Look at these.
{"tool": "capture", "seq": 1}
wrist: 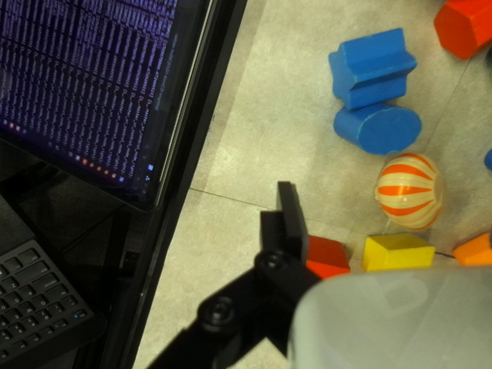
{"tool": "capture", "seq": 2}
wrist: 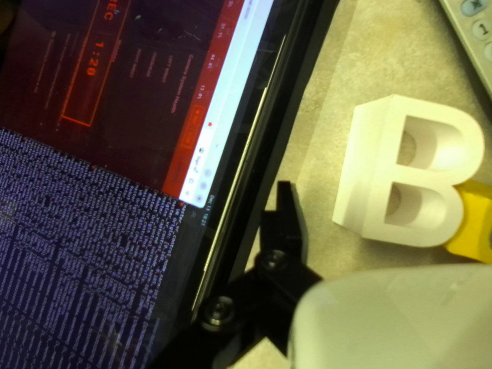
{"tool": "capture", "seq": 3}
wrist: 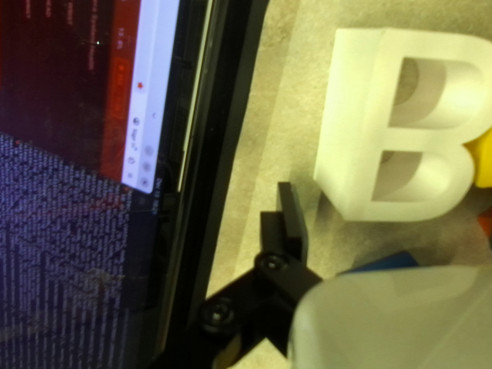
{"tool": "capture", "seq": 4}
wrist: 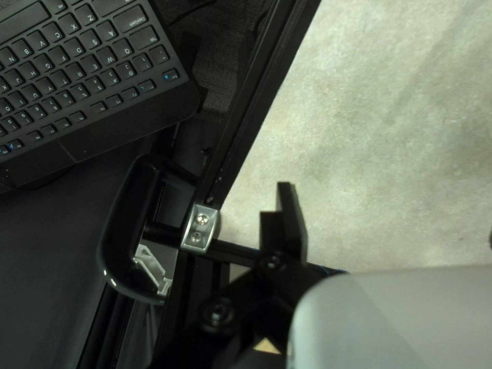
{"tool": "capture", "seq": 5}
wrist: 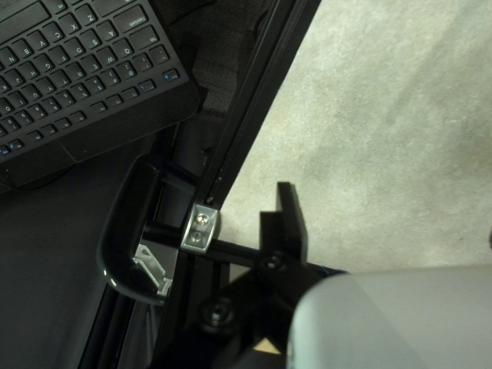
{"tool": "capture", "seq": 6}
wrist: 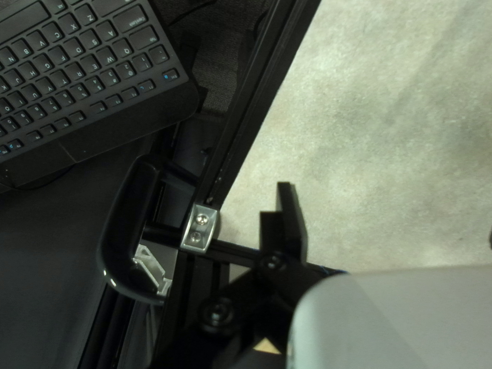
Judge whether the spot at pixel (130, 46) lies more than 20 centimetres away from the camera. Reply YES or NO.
YES
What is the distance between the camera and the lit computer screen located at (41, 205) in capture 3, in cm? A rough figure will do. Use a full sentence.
Looking through the camera, the lit computer screen located at (41, 205) in capture 3 is about 18 centimetres away.
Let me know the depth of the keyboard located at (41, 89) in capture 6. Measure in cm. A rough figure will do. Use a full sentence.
The photo places the keyboard located at (41, 89) in capture 6 at a depth of 38 centimetres.
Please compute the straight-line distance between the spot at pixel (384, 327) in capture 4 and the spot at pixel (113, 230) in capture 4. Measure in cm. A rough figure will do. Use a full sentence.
The straight-line distance between the spot at pixel (384, 327) in capture 4 and the spot at pixel (113, 230) in capture 4 is 27 centimetres.
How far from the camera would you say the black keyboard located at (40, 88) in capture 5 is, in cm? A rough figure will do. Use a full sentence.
Measured from the camera, the black keyboard located at (40, 88) in capture 5 is 38 centimetres away.
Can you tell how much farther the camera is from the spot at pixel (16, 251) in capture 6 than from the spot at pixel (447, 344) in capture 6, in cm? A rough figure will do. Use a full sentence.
The additional distance from the camera to the spot at pixel (16, 251) in capture 6, beyond the spot at pixel (447, 344) in capture 6, is 56 centimetres.
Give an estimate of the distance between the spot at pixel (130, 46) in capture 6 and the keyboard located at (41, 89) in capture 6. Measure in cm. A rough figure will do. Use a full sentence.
The distance of the spot at pixel (130, 46) in capture 6 from the keyboard located at (41, 89) in capture 6 is about 11 centimetres.
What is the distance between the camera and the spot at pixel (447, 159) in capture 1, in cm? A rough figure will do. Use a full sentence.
The spot at pixel (447, 159) in capture 1 is at a depth of 30 centimetres.
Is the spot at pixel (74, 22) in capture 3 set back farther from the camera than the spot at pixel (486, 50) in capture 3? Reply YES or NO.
YES
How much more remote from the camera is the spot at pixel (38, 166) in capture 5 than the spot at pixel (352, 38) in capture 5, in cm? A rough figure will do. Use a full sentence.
Depth-wise, the spot at pixel (38, 166) in capture 5 exceeds the spot at pixel (352, 38) in capture 5 by 26 centimetres.
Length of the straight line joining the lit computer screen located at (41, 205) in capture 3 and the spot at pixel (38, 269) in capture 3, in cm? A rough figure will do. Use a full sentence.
The distance of the lit computer screen located at (41, 205) in capture 3 from the spot at pixel (38, 269) in capture 3 is about 4 centimetres.
